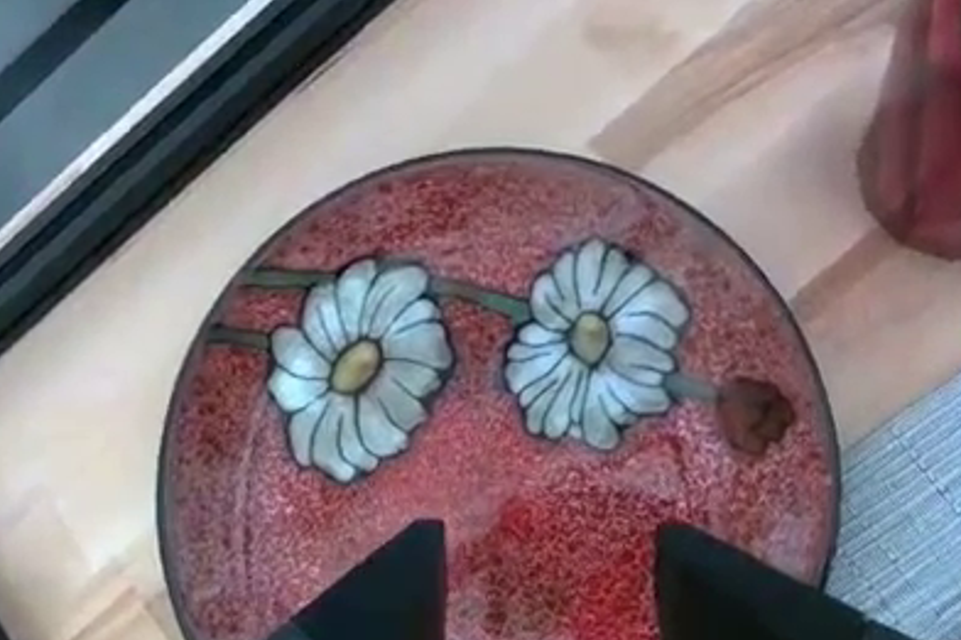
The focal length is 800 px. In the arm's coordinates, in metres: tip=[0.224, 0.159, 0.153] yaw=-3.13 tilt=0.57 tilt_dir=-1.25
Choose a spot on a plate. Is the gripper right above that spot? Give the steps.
Plate: at (484, 366)
Spot straight below the gripper: (613, 570)
Offset right in the image ≈ -0.040 m
Offset up in the image ≈ 0.067 m
Image right, in the arm's axes = (cos(yaw), sin(yaw)) = (cos(-3.13), sin(-3.13)) = (-1.000, -0.012)
Image up, in the arm's axes = (-sin(yaw), cos(yaw)) = (0.012, -1.000)
Move = offset right * image right + offset up * image up = -0.040 * (-1.000, -0.012) + 0.067 * (0.012, -1.000) = (0.041, -0.067) m
Target = tip + move = (0.224, 0.159) + (0.041, -0.067) = (0.265, 0.092) m
Distance to move = sqrt(0.041^2 + (-0.067)^2) = 0.079 m
Lined up (within 0.02 m)? 0.079 >= 0.02, so no
